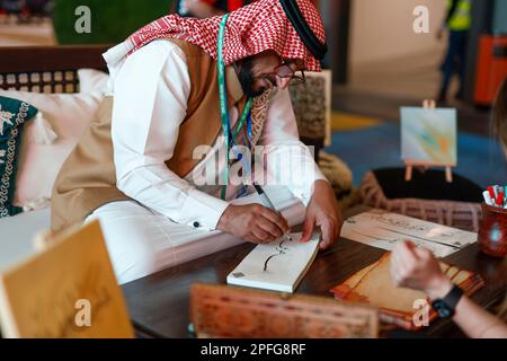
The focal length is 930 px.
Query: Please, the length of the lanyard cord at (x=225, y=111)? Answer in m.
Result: 0.48 metres
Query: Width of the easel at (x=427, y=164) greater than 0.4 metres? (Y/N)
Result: N
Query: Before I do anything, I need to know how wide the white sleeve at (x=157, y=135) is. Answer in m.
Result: 0.16 metres
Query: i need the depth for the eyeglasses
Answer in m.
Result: 2.29 metres
